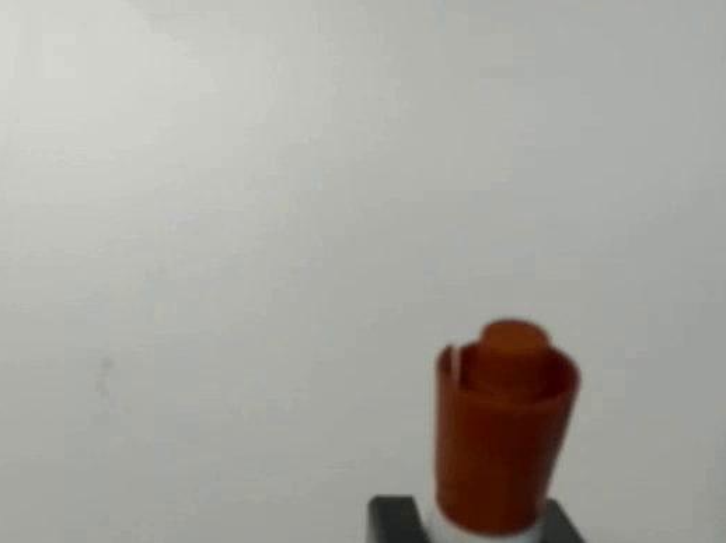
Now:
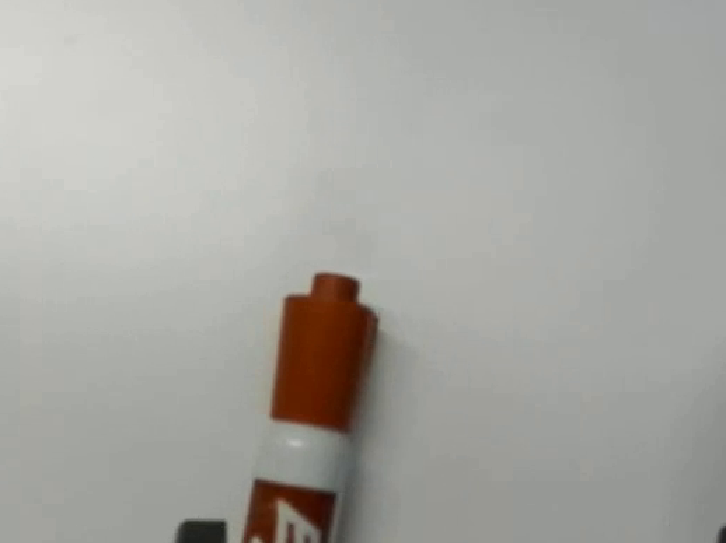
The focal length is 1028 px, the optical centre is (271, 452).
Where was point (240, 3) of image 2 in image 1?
[320, 130]
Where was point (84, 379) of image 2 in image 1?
[201, 458]
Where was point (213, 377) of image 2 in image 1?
[311, 451]
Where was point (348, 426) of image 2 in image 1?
moved
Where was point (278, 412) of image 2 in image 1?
moved
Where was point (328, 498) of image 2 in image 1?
moved
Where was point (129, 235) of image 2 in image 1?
[234, 334]
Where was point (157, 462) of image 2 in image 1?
[266, 526]
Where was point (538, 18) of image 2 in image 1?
[578, 133]
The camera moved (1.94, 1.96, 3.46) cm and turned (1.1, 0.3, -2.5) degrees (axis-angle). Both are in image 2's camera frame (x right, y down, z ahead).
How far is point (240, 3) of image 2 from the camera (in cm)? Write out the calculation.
Match in image 1: (320, 130)
Lens distortion: small
With the camera's turn undone = (320, 130) rotated by (-1.1, -0.3, 2.5) degrees = (328, 154)
Shift in y = 154 − 3 = 151 px
Pixels from centre = 154 − 452 = -298 px
Depth = (focal length × move down − pixels from centre × move ahead) / shift = (1028 × 1.96 − (-298) × 3.46) / 151 = (2014.88 − (-1031.08)) / 151 = 3045.96 / 151 = 20.2 cm
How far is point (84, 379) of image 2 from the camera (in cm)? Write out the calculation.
Match in image 1: (201, 458)
Lens distortion: small
With the camera's turn undone = (201, 458) rotated by (-1.1, -0.3, 2.5) degrees = (195, 475)
Shift in x = 195 − 84 = 111 px
Pixels from centre = 195 − 271 = -76 px
Depth = (focal length × move right − pixels from centre × move ahead) / shift = (1028 × 1.94 − (-76) × 3.46) / 111 = (1994.32 − (-262.96)) / 111 = 2257.28 / 111 = 20.3 cm
